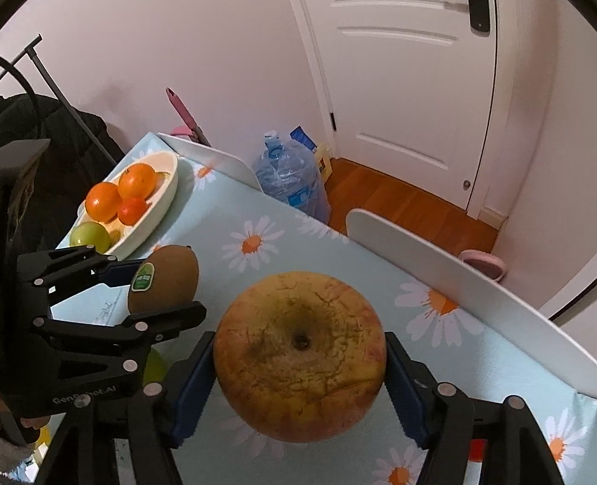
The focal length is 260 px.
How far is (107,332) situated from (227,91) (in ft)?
3.287

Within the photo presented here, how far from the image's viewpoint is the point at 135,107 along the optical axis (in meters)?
0.646

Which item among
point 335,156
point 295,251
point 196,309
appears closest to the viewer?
point 196,309

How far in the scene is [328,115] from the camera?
1.250 meters

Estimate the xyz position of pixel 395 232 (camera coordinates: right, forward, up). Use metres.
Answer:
(0.057, 0.147, 0.007)

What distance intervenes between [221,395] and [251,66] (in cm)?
109.1

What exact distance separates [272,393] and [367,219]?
0.392 feet

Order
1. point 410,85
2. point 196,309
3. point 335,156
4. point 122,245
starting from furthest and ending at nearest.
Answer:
point 335,156, point 410,85, point 122,245, point 196,309

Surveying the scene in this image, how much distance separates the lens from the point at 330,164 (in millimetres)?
1376

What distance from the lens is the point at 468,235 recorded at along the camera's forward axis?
98.0 centimetres

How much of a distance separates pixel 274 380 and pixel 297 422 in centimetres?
1.6

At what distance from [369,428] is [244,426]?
76 millimetres

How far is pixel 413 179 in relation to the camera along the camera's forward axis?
3.881ft

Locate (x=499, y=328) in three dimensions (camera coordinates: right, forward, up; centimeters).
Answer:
(12.3, 11.9, -4.9)

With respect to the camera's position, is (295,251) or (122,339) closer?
(122,339)

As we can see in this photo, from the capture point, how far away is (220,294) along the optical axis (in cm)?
19.5

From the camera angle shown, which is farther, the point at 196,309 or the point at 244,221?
the point at 244,221

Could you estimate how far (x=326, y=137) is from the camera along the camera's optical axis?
53.72 inches

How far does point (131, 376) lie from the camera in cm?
8.5

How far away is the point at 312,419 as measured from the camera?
0.225ft

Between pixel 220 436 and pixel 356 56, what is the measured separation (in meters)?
1.201

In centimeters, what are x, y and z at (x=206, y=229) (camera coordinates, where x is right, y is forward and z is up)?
(-8.9, 24.4, 1.3)

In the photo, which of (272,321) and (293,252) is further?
(293,252)
